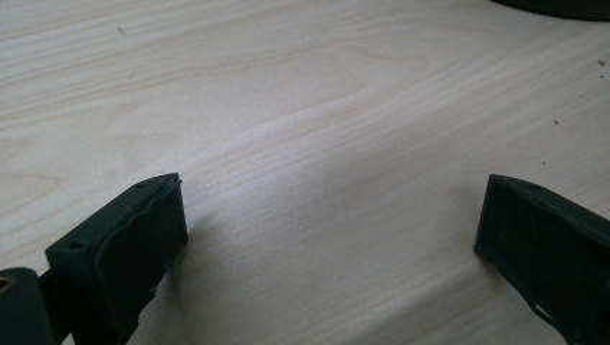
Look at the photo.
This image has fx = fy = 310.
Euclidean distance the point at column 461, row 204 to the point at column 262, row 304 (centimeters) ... 7
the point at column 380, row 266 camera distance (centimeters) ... 10
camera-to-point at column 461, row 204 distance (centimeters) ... 10
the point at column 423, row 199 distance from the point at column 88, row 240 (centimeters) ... 9
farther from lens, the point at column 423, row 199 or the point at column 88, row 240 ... point at column 423, row 199
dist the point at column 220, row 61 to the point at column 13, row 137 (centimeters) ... 8
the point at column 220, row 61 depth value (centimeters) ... 13
